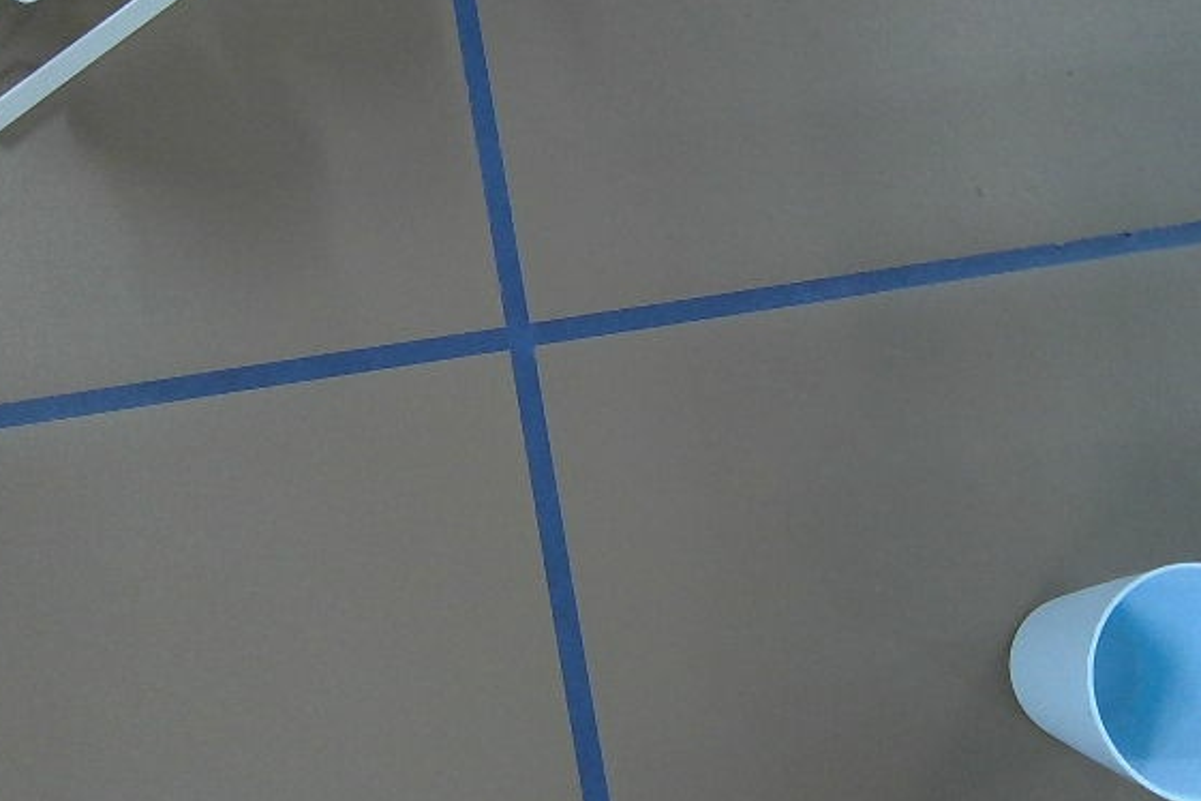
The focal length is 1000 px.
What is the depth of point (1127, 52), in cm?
44.5
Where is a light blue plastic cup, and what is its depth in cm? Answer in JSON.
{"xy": [1163, 671], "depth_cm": 38.7}
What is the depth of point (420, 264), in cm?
41.2
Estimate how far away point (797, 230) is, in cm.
42.3
